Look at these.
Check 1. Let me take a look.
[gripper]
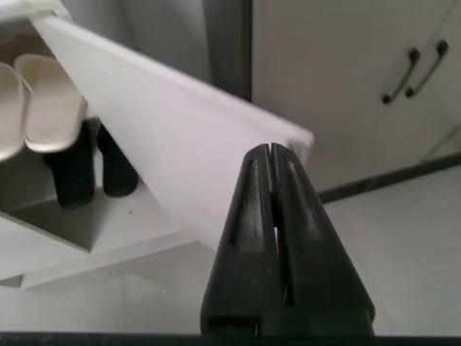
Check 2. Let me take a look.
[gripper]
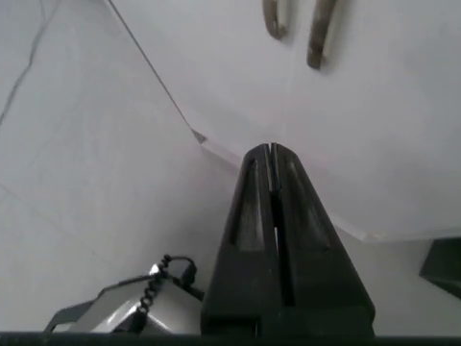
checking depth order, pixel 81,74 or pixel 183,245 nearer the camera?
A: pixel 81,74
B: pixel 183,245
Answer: B
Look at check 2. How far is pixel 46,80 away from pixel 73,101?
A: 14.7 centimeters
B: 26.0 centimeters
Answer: A
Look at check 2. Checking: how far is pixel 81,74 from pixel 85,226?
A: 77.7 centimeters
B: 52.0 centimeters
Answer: B
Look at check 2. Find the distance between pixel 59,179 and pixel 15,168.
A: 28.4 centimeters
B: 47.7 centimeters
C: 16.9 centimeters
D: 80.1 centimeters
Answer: C
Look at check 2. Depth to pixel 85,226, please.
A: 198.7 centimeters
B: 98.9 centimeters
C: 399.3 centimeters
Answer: B
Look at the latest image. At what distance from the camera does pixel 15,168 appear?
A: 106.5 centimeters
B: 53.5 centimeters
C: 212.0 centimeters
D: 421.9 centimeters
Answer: A
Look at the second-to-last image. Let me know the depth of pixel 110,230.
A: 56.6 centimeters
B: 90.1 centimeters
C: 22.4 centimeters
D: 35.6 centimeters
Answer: B
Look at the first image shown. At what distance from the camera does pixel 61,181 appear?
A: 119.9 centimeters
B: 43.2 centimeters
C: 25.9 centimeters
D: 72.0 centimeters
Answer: D
